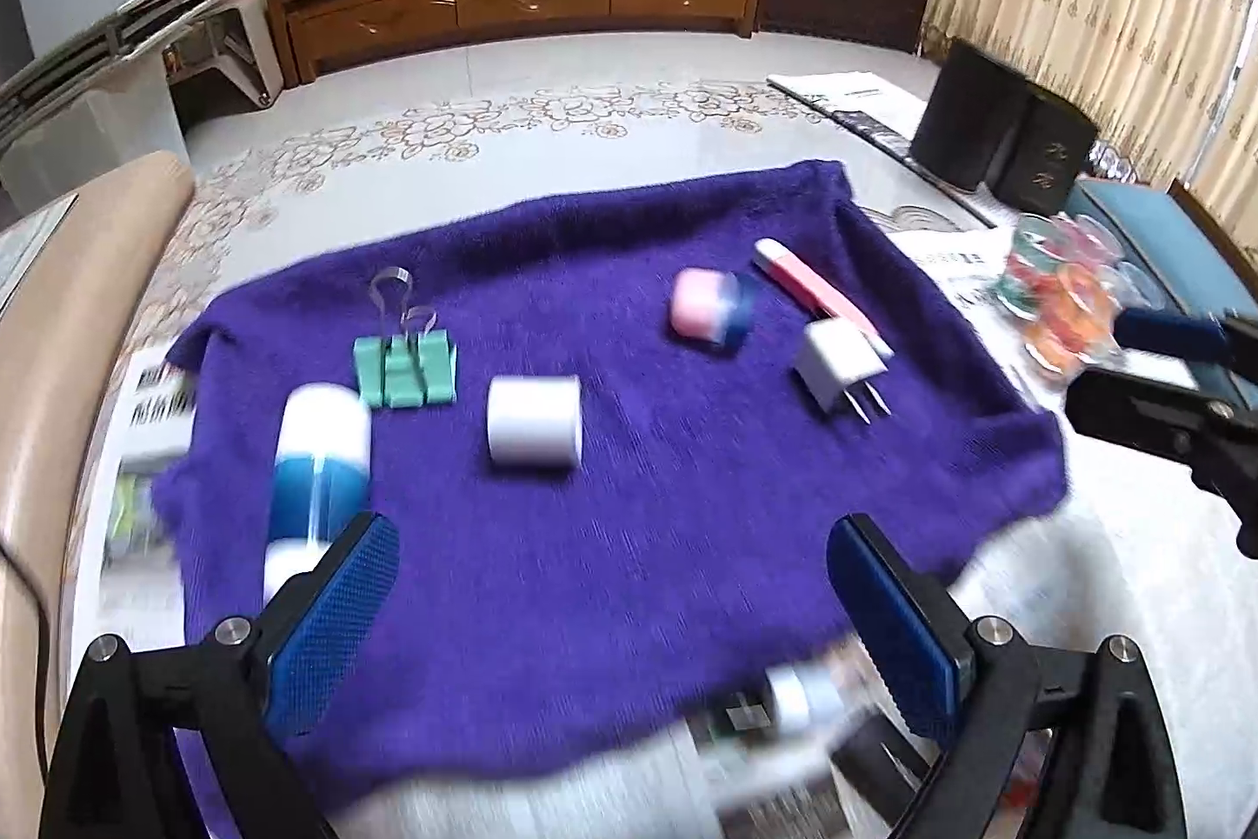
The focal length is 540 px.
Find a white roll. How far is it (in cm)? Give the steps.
Pixel: (532, 413)
Edge pixels: (487, 422), (581, 422)
Size in the image = 581 − 487 = 94 px
Real size ≈ 3.1 cm
Depth = focal length × real size / size in the image = 540 × 3.1 / 94 = 17.8 cm
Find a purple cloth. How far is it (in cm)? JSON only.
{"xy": [556, 616], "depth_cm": 15.8}
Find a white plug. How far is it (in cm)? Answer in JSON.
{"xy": [836, 357], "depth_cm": 19.7}
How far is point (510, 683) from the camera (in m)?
0.14
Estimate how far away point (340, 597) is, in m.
0.08
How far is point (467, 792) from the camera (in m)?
0.12
